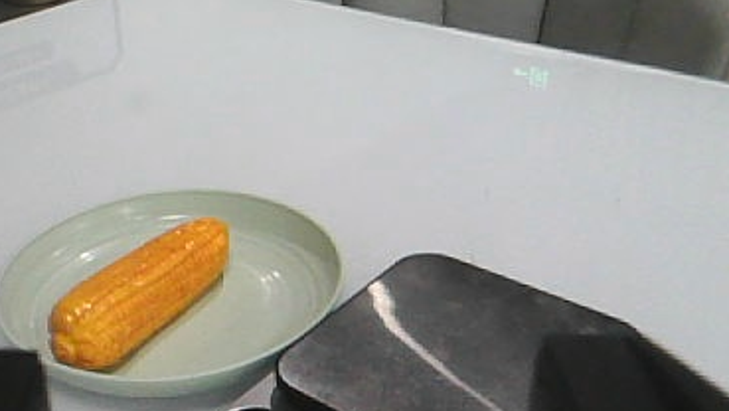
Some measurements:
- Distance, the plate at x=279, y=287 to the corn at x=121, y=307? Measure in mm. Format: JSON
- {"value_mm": 108}
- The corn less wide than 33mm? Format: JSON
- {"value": false}
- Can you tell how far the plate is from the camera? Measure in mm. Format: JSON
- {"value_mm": 574}
